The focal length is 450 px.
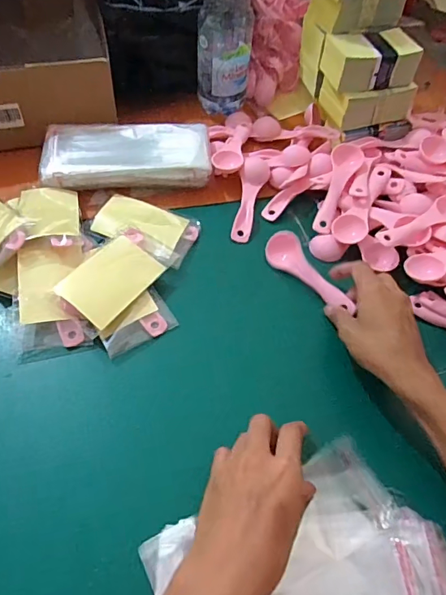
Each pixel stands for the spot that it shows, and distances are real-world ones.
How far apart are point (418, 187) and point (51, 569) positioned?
0.525 m

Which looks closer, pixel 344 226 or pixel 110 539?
pixel 110 539

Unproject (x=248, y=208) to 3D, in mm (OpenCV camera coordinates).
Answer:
(28, -100, 500)

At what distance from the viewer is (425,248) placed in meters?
0.471

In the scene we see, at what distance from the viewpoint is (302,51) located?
0.585 meters

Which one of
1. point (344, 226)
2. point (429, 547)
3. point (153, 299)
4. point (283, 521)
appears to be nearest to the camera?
point (283, 521)

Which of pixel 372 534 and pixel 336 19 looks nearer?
pixel 372 534

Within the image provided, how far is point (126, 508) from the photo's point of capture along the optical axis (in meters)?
0.372

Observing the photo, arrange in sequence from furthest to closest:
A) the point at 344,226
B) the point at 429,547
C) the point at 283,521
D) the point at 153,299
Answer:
the point at 344,226, the point at 153,299, the point at 429,547, the point at 283,521

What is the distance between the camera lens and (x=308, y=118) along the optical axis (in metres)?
0.577

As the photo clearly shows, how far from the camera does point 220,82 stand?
55.0 centimetres

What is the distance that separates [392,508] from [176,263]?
28.1cm

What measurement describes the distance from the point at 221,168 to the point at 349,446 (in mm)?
323

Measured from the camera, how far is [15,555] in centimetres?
34.7

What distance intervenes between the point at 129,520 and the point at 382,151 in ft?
1.565

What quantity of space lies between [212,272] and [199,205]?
101mm

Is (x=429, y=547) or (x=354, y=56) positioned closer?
(x=429, y=547)

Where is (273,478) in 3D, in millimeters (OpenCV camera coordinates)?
(32, 115, 293)

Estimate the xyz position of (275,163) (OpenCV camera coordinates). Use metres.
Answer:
(0.062, -0.160, 0.533)

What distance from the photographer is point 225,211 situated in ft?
1.683

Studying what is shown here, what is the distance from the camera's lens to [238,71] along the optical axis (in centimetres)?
54.5

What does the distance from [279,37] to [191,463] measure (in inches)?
21.74

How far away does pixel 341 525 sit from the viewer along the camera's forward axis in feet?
1.113
